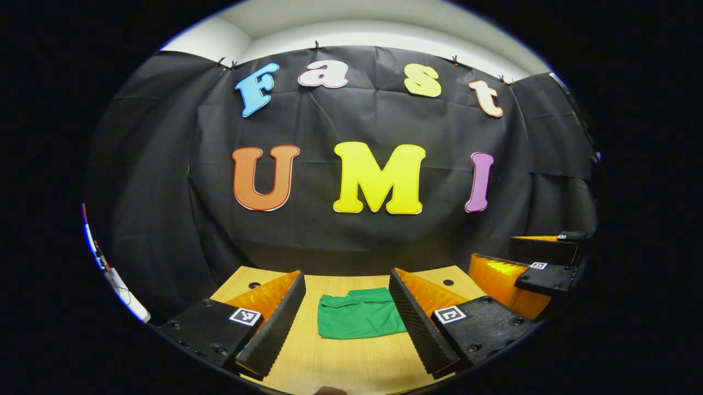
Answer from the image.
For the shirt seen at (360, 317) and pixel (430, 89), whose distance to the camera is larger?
Pixel (430, 89)
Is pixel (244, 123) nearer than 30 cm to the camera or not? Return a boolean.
False
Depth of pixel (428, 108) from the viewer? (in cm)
59.6 cm
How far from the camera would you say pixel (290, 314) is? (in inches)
3.6 in
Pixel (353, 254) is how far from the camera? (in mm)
656 mm
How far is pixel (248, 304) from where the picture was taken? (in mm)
75 mm
